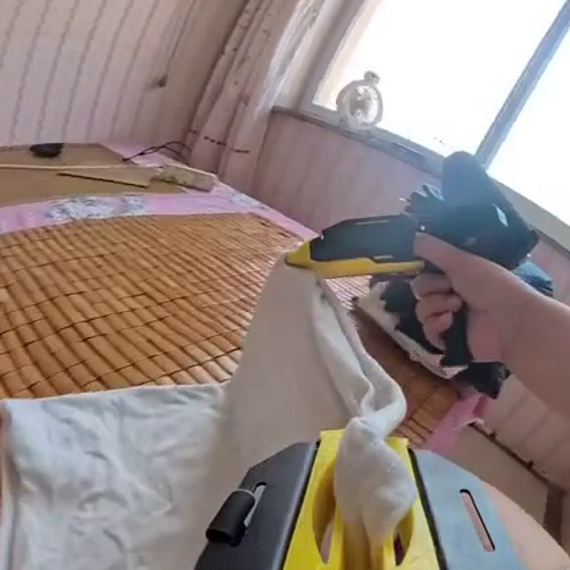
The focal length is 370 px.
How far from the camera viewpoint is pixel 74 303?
532mm

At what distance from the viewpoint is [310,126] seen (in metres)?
1.908

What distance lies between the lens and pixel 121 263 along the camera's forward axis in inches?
27.07

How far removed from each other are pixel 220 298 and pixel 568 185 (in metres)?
1.543

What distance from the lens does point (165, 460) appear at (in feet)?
1.049

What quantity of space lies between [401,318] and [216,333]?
319 millimetres

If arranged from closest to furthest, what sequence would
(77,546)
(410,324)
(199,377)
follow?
(77,546), (199,377), (410,324)

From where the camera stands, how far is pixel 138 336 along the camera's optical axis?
49.7 centimetres

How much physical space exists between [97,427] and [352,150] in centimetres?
171.2

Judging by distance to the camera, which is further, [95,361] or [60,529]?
[95,361]

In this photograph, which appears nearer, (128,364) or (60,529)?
(60,529)

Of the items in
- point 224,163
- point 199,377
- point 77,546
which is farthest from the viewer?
point 224,163

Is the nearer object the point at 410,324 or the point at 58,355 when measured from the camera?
the point at 58,355

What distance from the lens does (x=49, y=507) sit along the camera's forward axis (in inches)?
9.67

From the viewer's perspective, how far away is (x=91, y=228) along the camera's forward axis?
807 mm

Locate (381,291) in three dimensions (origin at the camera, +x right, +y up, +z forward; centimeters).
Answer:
(17.5, -0.8, 68.8)

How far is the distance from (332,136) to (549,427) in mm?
1677

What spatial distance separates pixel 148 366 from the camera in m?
0.442

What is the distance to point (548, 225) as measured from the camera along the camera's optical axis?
138.2cm

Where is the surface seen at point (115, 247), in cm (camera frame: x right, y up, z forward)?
(-33.4, 9.2, 74.4)

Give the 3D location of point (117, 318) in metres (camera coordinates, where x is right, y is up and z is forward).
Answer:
(-0.241, -0.032, 0.528)

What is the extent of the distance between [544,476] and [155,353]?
1.689 meters

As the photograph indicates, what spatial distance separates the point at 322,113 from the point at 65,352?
1870 millimetres
